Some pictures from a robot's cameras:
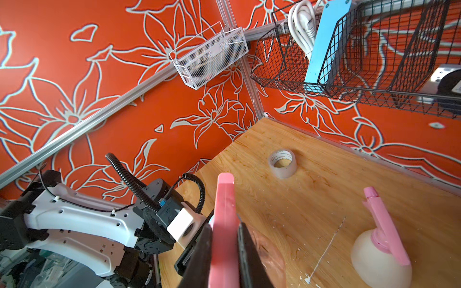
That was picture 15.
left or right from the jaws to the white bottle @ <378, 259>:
right
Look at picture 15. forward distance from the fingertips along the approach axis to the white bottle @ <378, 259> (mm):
91
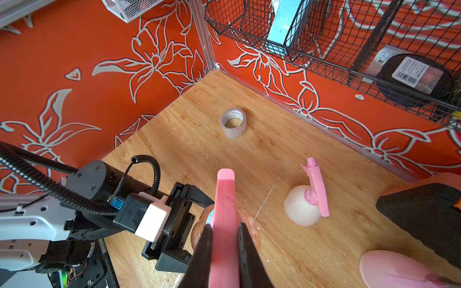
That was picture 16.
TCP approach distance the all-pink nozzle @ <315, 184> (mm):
154
